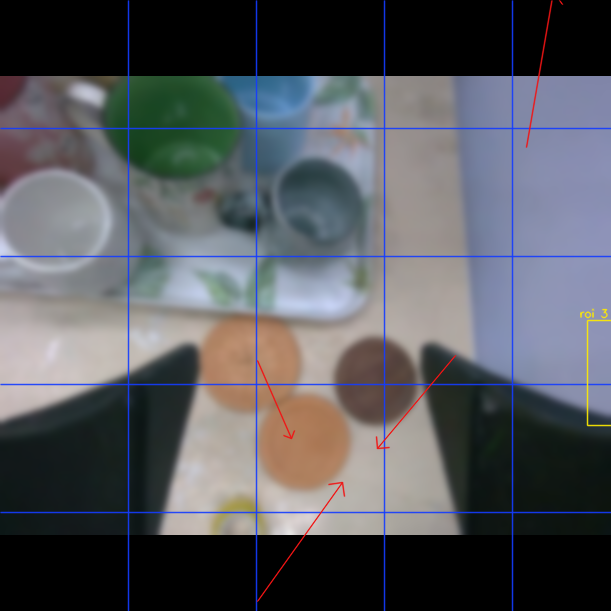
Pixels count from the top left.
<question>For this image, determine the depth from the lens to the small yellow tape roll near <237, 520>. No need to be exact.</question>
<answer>About 14 inches from the camera.</answer>
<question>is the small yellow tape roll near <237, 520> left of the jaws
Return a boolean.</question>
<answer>True</answer>
